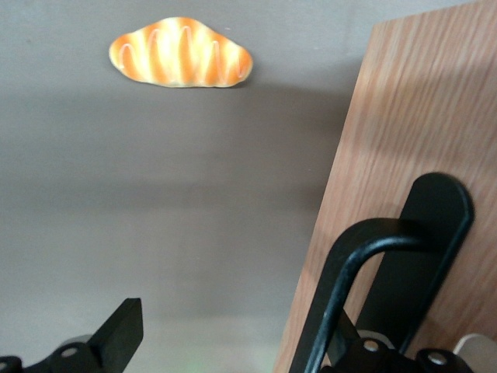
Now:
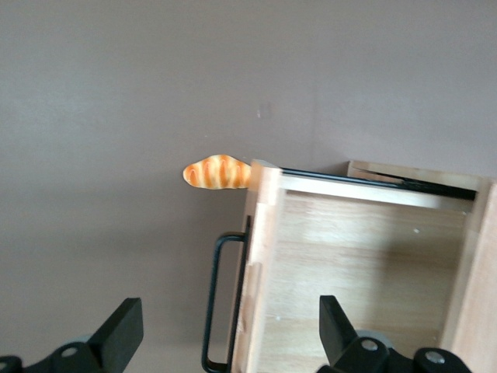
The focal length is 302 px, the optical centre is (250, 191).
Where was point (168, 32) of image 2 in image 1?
out of view
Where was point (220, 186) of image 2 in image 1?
[181, 80]
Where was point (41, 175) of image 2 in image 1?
out of view
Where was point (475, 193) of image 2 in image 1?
out of view
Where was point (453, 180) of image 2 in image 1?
out of view
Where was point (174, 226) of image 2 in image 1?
[106, 151]
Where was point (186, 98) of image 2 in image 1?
out of view
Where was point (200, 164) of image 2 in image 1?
[142, 34]
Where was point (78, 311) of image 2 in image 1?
out of view
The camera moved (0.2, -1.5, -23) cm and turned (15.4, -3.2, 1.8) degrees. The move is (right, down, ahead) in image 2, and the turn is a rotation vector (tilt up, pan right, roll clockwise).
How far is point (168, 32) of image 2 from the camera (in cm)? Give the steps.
Same point in image 1: out of view, so can't triangulate
Estimated depth ≈ 53.0 cm
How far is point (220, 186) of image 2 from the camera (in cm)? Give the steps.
Same point in image 1: (181, 80)
Lens distortion: small
Without the rotation = (181, 80) rotated by (-15.4, 3.2, -1.8) degrees = (200, 168)
Shift in x = 200 − 220 = -20 px
Pixels from centre = 200 − 250 = -50 px
Depth = (focal length × move right − pixels from centre × move ahead) / shift = (302 × 0.2 − (-50) × (-23)) / (-20) = (60.4 − 1150) / (-20) = -1089.6 / (-20) = 54.5 cm
